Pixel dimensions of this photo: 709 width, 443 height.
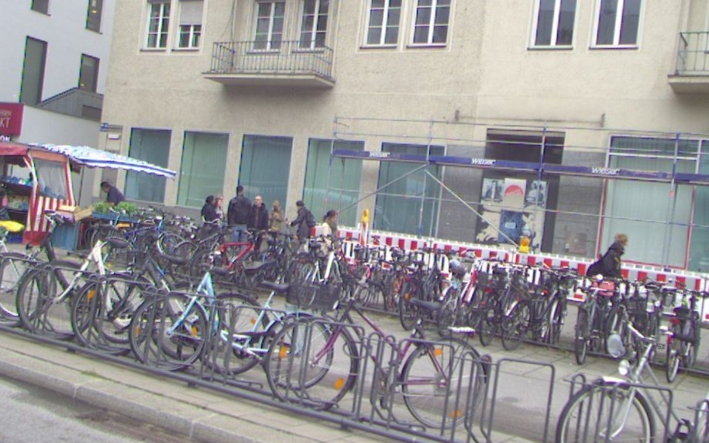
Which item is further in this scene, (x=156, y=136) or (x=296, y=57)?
(x=156, y=136)

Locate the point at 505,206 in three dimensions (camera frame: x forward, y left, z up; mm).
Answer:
(20231, -3988, 380)

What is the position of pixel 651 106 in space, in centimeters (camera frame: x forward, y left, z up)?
(1881, -728, 272)

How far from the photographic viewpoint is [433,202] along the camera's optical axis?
21.1 meters

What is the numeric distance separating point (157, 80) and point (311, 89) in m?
6.61

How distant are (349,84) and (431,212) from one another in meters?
4.91

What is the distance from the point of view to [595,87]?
19.6 m

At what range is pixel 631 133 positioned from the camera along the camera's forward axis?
747 inches

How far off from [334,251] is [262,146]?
13.3 m

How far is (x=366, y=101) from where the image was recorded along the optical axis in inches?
900

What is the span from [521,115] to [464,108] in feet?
5.50

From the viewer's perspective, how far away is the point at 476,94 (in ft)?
69.3

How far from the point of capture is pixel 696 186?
18.0 m

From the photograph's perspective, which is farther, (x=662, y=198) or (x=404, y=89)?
(x=404, y=89)

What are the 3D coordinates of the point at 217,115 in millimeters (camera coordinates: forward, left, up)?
(25754, 4625, 3450)

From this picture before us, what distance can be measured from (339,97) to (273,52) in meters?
3.51

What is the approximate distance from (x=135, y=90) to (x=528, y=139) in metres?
14.9

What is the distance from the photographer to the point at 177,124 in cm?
2662

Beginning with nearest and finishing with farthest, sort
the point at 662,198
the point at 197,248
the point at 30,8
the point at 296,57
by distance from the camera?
1. the point at 197,248
2. the point at 662,198
3. the point at 296,57
4. the point at 30,8

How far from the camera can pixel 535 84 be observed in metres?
20.3

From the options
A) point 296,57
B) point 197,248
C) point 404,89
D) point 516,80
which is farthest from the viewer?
point 296,57

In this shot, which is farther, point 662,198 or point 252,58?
point 252,58

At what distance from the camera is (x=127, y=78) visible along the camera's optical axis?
28067 mm
